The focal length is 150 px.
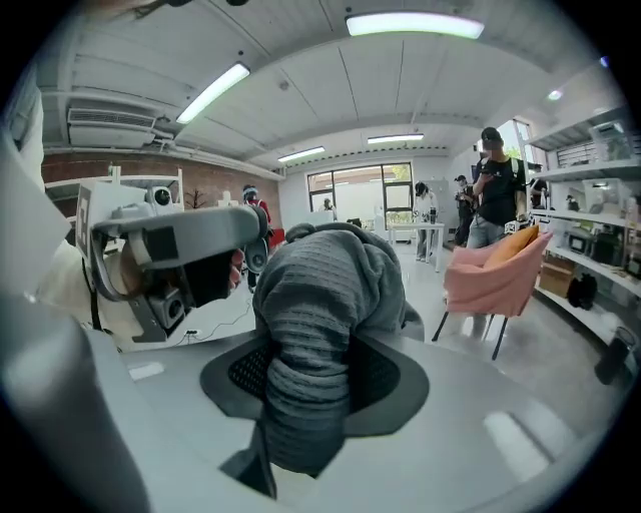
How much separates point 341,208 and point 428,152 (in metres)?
3.361

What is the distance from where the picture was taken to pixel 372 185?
4.591m

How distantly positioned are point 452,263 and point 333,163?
4.594 m

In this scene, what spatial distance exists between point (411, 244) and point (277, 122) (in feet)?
15.304

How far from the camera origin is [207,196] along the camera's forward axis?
2.876m

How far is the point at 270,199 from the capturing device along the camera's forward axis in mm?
5050

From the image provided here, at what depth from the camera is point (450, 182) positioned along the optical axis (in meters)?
3.487

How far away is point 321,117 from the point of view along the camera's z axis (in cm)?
233.1

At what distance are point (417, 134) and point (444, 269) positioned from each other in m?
2.662

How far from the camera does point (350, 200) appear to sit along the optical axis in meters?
4.943

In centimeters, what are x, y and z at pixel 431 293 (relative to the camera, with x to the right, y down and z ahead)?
(137.6, 50.3, 158.1)

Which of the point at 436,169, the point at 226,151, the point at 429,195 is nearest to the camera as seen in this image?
the point at 429,195

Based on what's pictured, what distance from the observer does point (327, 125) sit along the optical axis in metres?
2.618

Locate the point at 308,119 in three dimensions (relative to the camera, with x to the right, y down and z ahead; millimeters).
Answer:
(-193, -2557, 2376)

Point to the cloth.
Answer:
[321, 301]

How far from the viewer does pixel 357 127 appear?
246.0cm

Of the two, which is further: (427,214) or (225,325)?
(427,214)

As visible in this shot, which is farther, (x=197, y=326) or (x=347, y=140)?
(x=347, y=140)
